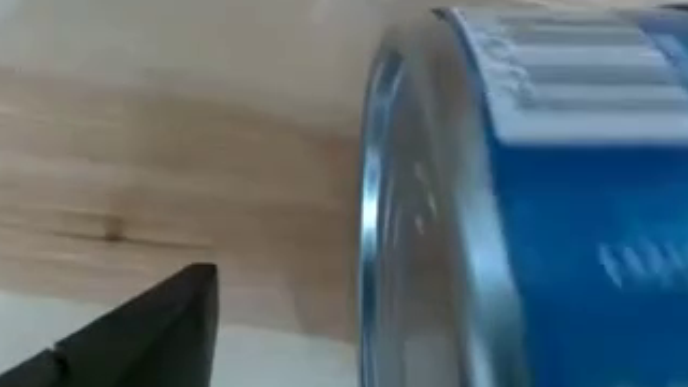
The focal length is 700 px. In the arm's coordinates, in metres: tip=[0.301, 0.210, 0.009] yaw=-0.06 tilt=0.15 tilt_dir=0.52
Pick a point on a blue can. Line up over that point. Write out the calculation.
Blue can: pixel (674, 299)
Spot straight below the gripper: (390, 280)
Offset right in the image ~ 0.009 m
Offset up in the image ~ 0.025 m, after correcting for the viewing angle (in raw pixels, the point is below the landing spot)
Image right, in the arm's axes = (cos(yaw), sin(yaw)) = (cos(-0.06), sin(-0.06)) = (0.998, -0.060)
Image up, in the arm's axes = (-sin(yaw), cos(yaw)) = (0.060, 0.998)
Move = offset right * image right + offset up * image up = 0.009 * (0.998, -0.060) + 0.025 * (0.060, 0.998) = (0.010, 0.024) m
Goal = tip + move = (0.301, 0.210) + (0.010, 0.024) = (0.311, 0.234) m
Distance to move = sqrt(0.010**2 + 0.024**2) = 0.026 m
Lined up to begin with (within 0.02 m)? 0.026 >= 0.02, so no
